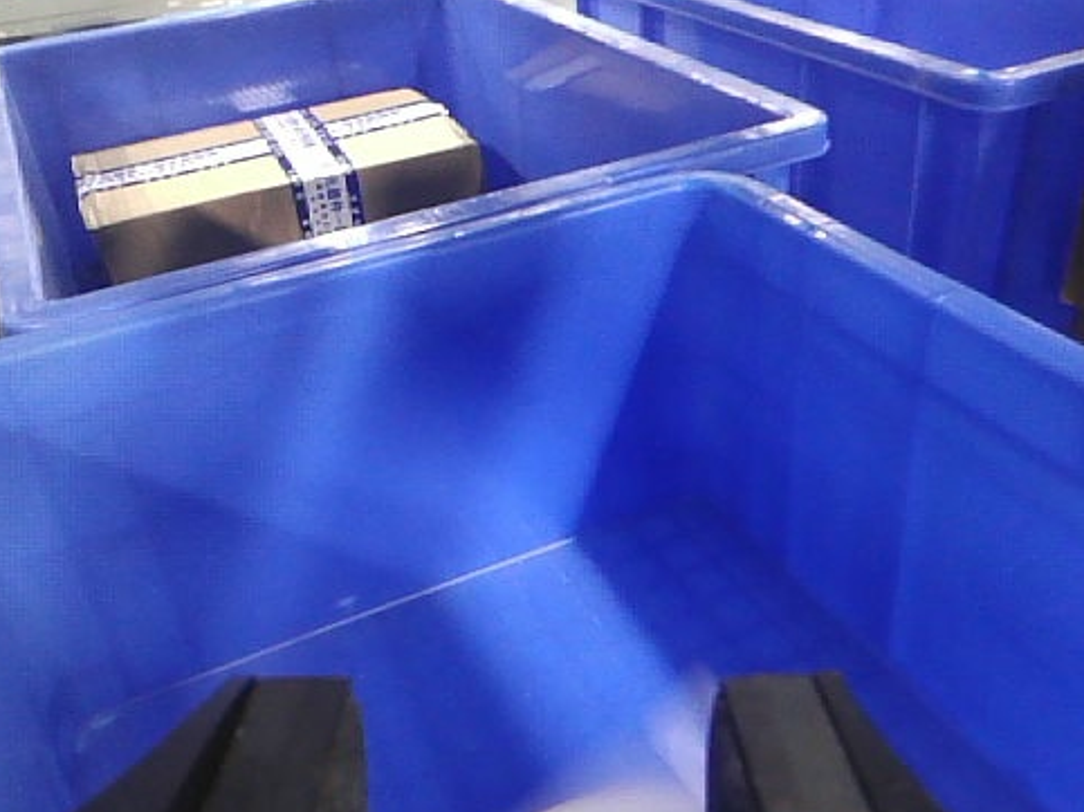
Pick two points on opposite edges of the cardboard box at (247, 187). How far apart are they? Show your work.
True size ~ 26.3 cm
Endpoints: (85, 221), (474, 141)
Apparent size = sqrt((474 - 85)**2 + (221 - 141)**2) = 397 px
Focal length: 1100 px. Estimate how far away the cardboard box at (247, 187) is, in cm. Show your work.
Distance = focal length * true size / apparent size = 1100 * 26.3 / 397 = 72.9 cm
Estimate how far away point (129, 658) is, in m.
0.441
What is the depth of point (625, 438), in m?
0.504
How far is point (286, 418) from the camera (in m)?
0.426
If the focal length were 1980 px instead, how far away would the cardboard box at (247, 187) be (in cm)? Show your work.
Distance = focal length * true size / apparent size = 1980 * 26.3 / 397 = 131.2 cm
